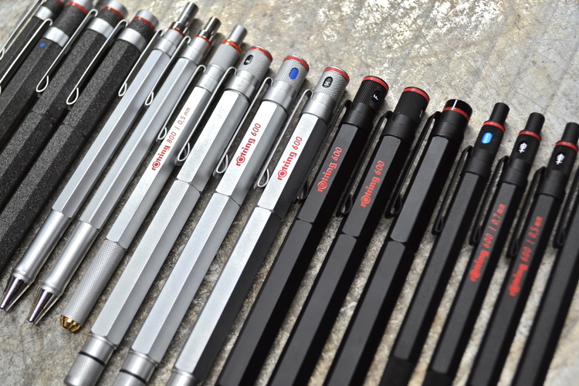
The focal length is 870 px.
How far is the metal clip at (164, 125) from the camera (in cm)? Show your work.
Opposite edges: (203, 65), (156, 141)
Actual size ≈ 3.3 cm
Size in the image = √((203 − 156)² + (141 − 65)²) = 89 px
Depth = focal length × actual size ÷ size in the image = 870 × 3.3 ÷ 89 = 32.3 cm
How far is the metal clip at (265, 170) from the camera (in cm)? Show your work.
Opposite edges: (308, 89), (258, 188)
Actual size ≈ 4.0 cm
Size in the image = √((308 − 258)² + (188 − 89)²) = 111 px
Depth = focal length × actual size ÷ size in the image = 870 × 4.0 ÷ 111 = 31.4 cm
